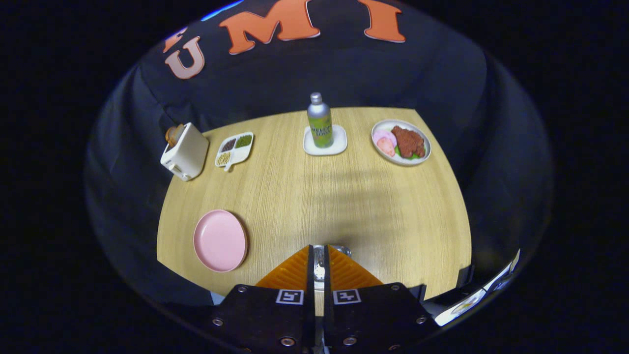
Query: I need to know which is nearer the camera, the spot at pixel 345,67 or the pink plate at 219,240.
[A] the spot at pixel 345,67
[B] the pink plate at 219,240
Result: B
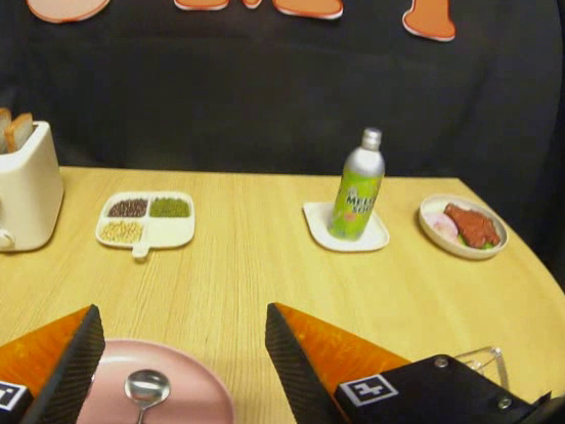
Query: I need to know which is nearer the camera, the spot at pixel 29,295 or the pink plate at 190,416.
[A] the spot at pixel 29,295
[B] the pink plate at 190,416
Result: B
